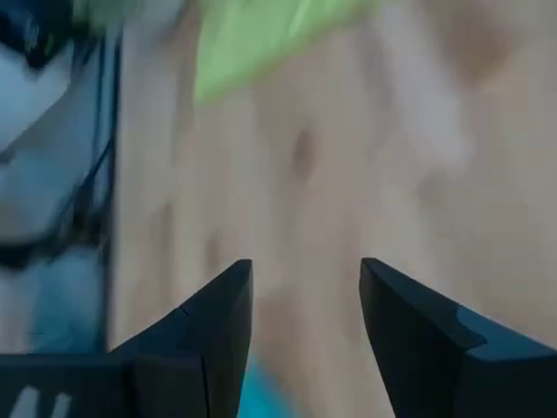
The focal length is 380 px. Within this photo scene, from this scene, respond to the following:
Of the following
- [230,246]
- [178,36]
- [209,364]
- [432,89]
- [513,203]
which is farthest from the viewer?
[178,36]

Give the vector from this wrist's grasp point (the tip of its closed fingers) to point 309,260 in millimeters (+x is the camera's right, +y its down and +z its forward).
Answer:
(14, 18, 159)

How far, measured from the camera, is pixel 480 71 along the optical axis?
0.232 metres

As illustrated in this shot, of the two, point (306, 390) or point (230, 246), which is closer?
point (306, 390)

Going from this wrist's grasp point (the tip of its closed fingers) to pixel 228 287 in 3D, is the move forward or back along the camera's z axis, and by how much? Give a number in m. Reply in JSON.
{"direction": "back", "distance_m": 0.025}

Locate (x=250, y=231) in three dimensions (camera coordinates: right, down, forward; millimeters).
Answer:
(-23, 18, 307)

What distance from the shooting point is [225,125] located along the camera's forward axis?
1.174 ft

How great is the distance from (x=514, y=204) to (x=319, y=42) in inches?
7.85

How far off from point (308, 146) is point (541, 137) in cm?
14.9

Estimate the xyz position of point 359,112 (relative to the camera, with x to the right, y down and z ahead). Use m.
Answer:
(0.058, -0.070, 0.275)

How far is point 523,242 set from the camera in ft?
0.645

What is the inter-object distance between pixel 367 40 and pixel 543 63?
0.120 metres

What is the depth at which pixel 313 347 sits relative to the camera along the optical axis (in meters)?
0.248

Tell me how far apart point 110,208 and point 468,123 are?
1.242 ft

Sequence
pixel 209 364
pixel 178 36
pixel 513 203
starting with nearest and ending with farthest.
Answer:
pixel 209 364 → pixel 513 203 → pixel 178 36

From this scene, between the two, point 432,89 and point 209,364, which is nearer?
point 209,364

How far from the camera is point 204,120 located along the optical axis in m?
0.378

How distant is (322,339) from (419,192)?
0.113 metres

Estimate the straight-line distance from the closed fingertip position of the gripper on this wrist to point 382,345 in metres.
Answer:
0.029

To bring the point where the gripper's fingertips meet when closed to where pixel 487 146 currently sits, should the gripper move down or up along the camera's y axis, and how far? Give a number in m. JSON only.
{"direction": "up", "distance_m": 0.055}

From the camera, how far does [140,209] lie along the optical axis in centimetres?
40.2

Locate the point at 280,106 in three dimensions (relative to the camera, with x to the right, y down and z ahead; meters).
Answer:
(0.001, -0.088, 0.323)

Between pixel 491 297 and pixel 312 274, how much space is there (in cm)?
10.9

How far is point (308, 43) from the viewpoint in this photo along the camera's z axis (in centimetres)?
32.2

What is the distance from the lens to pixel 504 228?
203mm

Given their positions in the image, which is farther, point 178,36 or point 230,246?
point 178,36

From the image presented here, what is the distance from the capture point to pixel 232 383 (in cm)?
7.8
